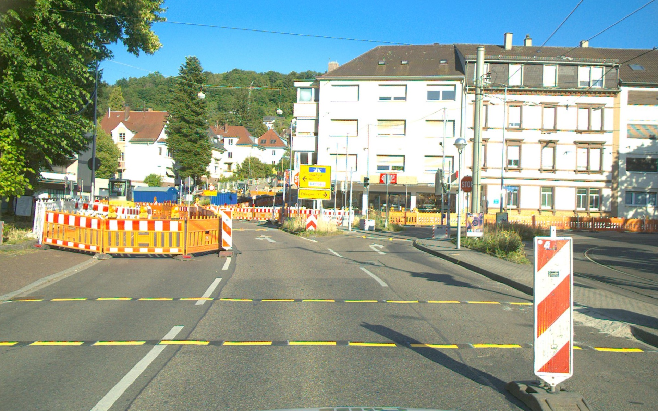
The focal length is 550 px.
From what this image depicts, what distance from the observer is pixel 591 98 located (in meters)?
47.7

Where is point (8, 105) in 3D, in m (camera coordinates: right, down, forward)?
(-9.55, -2.70, 16.22)

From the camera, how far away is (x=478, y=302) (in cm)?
893

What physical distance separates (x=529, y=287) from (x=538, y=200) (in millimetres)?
39626

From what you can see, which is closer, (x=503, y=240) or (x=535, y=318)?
(x=535, y=318)

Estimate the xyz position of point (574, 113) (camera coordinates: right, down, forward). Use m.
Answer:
(20.68, -7.31, 47.73)

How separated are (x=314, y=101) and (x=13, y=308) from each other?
47.4 metres

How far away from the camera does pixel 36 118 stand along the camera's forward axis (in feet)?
53.1

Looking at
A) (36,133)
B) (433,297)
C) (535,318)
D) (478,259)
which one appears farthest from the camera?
(36,133)

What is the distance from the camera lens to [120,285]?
10307mm

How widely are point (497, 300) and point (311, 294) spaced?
10.3 feet

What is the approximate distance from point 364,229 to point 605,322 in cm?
2450

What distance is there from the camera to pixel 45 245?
51.1 ft

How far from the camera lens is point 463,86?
47.8 metres

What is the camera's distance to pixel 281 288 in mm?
10097

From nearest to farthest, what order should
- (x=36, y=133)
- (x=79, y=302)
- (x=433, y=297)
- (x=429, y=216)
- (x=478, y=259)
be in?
(x=79, y=302) < (x=433, y=297) < (x=478, y=259) < (x=36, y=133) < (x=429, y=216)

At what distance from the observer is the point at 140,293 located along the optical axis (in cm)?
946

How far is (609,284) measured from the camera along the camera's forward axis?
12365 mm

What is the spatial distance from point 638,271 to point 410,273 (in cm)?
744

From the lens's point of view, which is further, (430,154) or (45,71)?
(430,154)

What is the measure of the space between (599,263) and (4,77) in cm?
1883

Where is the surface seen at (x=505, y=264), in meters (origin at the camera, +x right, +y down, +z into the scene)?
(4.44, 1.55, 14.32)

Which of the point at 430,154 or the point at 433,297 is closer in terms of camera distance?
the point at 433,297
